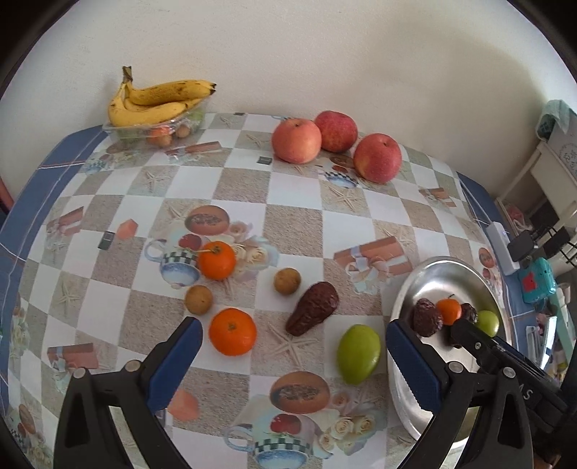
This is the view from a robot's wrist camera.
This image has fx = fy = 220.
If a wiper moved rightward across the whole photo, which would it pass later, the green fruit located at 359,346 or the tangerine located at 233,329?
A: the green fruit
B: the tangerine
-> A
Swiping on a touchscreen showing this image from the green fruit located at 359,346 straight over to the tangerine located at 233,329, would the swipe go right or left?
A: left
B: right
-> A
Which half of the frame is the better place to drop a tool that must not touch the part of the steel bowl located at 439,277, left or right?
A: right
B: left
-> B
